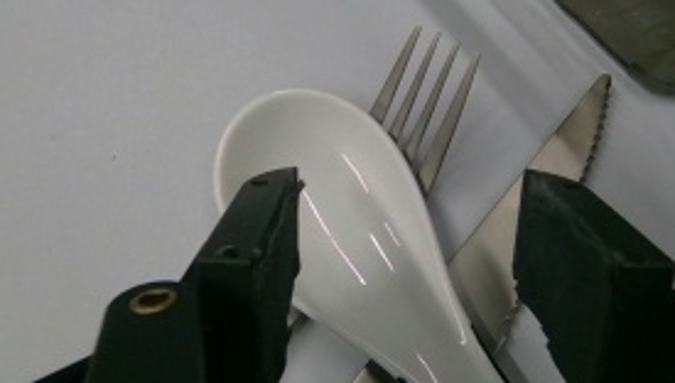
| pixel (504, 300) vs pixel (11, 153) farther | pixel (11, 153) |
| pixel (384, 111) camera range | 5.7 in |
| pixel (420, 35) distance from lens | 6.0 in |
| pixel (158, 82) depth estimate | 6.4 in |
| dist pixel (158, 82) to pixel (384, 111) | 2.8 in |
| closer one (pixel (182, 74), pixel (423, 374)) | pixel (423, 374) |
